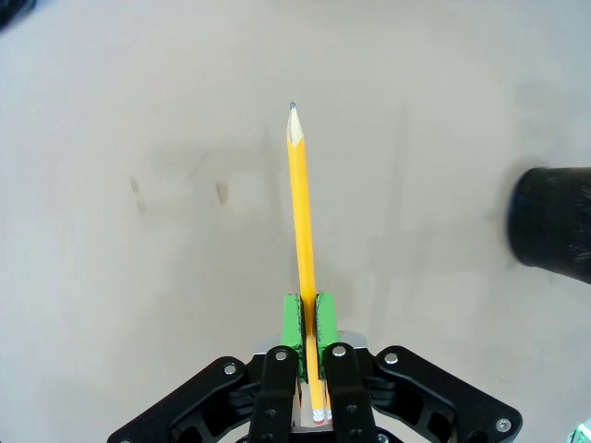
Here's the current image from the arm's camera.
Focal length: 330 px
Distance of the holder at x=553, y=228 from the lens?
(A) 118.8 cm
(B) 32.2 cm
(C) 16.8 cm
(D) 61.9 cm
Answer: (C) 16.8 cm
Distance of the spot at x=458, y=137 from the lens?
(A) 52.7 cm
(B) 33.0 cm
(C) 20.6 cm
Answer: (C) 20.6 cm
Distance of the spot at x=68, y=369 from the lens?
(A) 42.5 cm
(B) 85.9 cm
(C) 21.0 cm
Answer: (C) 21.0 cm
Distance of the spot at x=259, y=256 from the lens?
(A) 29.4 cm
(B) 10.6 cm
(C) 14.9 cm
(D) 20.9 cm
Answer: (D) 20.9 cm
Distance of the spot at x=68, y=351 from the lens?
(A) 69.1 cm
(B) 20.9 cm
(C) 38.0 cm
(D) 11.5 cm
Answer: (B) 20.9 cm
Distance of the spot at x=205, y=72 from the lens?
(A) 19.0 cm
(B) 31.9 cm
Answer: (A) 19.0 cm
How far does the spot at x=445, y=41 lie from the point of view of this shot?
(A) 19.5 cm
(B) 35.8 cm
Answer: (A) 19.5 cm
